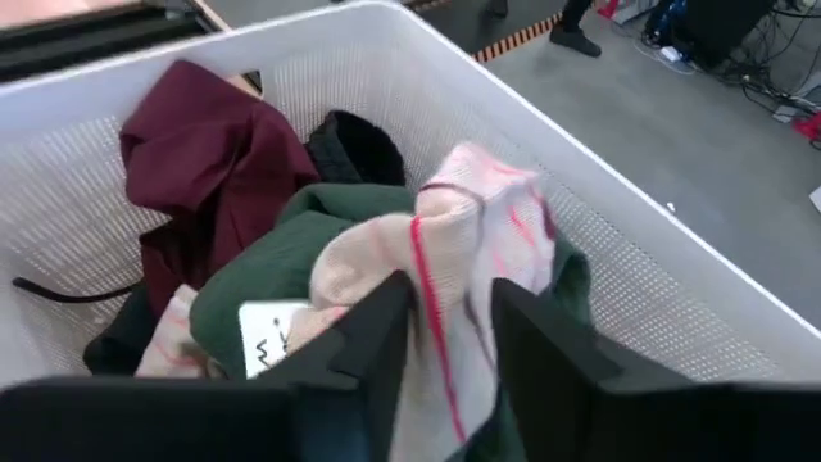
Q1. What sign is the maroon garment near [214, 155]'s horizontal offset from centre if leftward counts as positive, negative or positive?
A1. Positive.

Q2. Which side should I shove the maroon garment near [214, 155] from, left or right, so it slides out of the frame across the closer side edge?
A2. Right.

